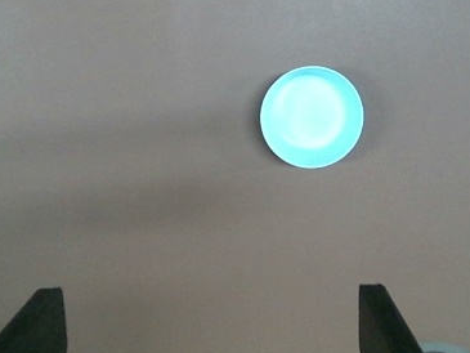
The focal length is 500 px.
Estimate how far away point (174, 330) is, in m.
0.664
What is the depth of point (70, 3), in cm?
61.0
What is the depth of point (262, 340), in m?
0.663
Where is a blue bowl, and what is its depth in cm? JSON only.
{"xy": [312, 116], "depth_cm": 61.1}
